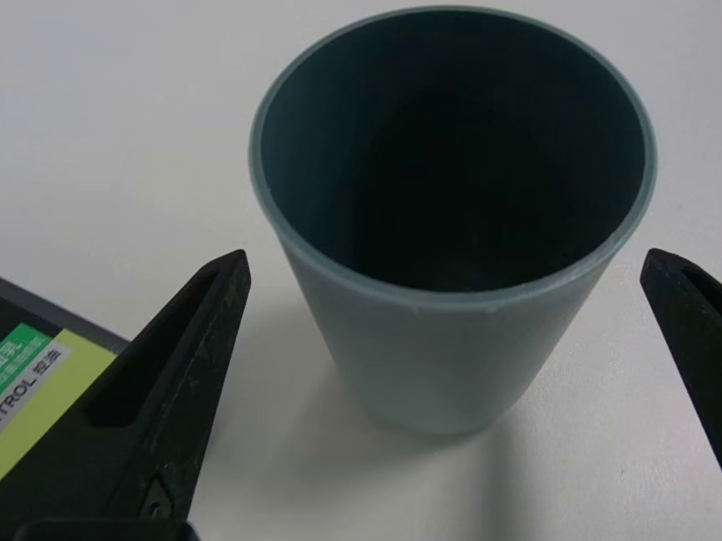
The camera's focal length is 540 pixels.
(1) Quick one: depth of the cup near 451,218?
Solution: 17.3 centimeters
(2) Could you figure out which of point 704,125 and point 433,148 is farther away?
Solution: point 704,125
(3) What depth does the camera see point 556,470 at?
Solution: 16.4 centimeters
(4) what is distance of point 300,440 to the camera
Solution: 17.7 centimeters
